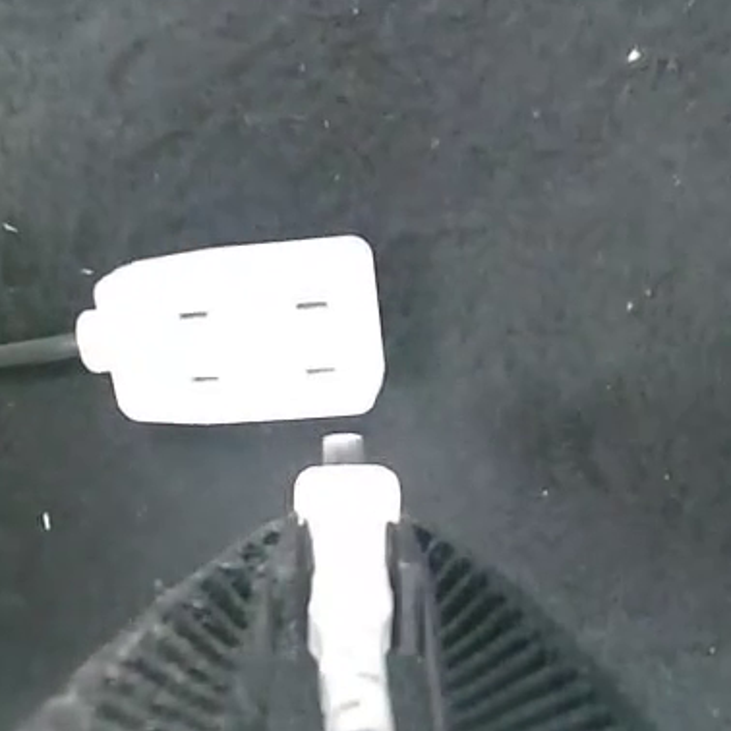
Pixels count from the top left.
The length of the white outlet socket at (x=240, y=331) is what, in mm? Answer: 55 millimetres
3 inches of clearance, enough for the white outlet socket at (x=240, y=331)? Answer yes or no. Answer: yes
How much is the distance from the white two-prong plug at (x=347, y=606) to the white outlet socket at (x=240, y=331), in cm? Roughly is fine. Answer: 6 centimetres
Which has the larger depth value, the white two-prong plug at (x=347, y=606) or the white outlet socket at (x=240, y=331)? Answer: the white outlet socket
